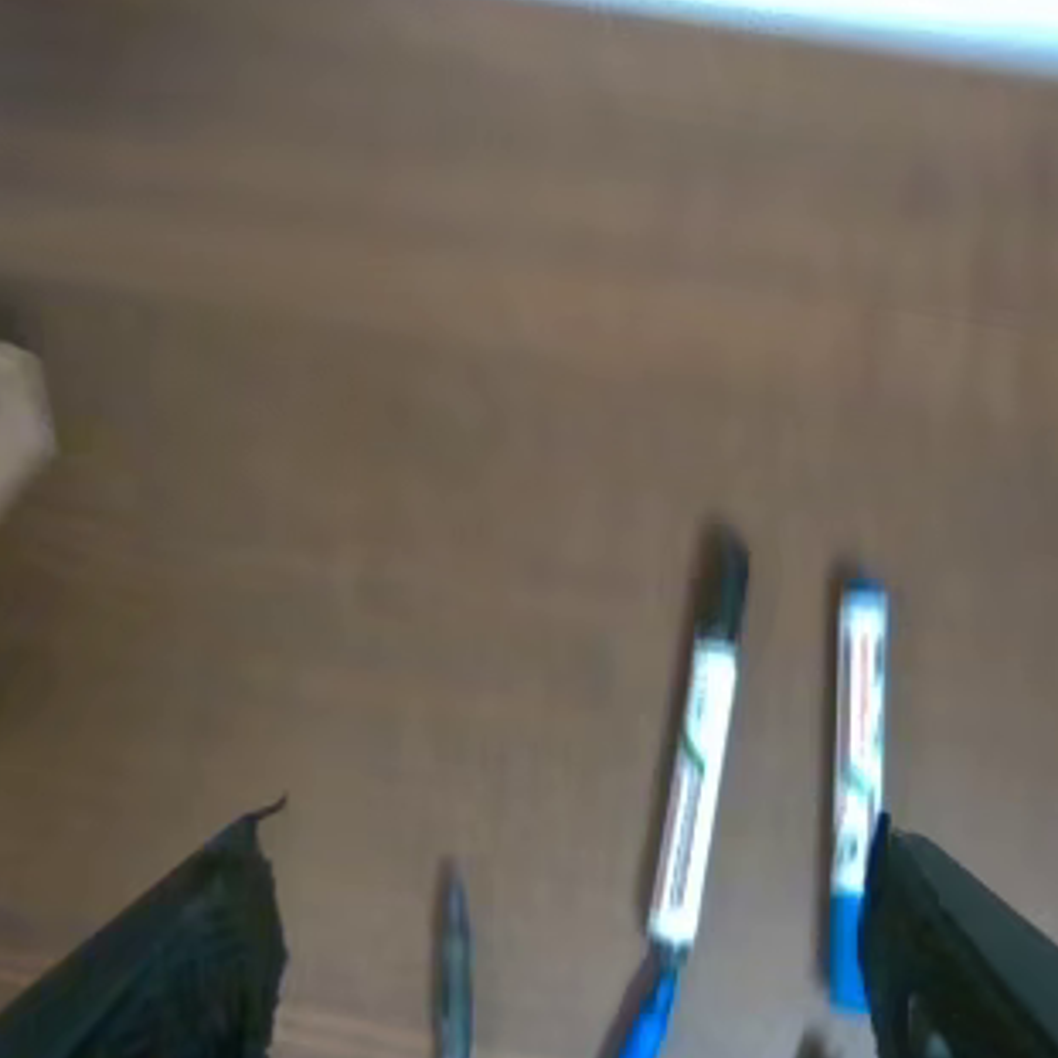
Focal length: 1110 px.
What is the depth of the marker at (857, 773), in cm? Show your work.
Physical span ≈ 14.5 cm
Endpoints: (849, 1012), (865, 580)
Apparent span = √((865 − 849)² + (1012 − 580)²) = 432 px
Depth = focal length × physical span ÷ apparent span = 1110 × 14.5 ÷ 432 = 37.3 cm
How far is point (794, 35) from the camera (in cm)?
43.9
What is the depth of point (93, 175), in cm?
41.8
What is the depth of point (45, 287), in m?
0.409
